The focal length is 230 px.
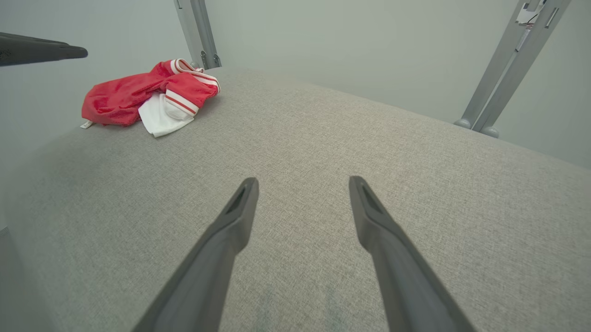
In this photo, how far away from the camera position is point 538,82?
18.05 inches

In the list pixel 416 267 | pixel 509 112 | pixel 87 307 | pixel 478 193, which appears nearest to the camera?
pixel 416 267

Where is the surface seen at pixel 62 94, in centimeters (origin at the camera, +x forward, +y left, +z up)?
(58.8, 63.3, 19.2)

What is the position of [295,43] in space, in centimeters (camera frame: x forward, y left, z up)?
(74.2, -0.1, 39.9)

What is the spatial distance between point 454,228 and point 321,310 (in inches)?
5.59

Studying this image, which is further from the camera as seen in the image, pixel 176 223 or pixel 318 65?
pixel 318 65

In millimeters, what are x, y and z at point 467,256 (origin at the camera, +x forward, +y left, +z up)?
(189, -146, -77)

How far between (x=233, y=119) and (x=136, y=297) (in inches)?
9.85

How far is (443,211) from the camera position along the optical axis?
22.1 centimetres

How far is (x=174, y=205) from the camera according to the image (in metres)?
0.245

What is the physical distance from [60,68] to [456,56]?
995 mm

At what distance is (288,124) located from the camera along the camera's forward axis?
1.113ft

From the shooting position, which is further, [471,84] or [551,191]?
[471,84]

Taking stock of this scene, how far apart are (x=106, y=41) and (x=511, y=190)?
958mm

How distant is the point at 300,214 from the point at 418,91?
1.846ft

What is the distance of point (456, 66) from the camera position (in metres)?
0.529

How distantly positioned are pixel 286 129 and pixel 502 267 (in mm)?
272

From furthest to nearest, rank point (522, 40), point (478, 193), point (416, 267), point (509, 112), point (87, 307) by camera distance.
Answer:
1. point (509, 112)
2. point (522, 40)
3. point (478, 193)
4. point (87, 307)
5. point (416, 267)

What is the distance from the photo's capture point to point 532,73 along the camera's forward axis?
0.456 m

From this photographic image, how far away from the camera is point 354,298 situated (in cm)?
17.3

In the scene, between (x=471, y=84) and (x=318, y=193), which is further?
(x=471, y=84)

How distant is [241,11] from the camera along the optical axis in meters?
0.792

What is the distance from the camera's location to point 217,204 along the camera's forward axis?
0.242m
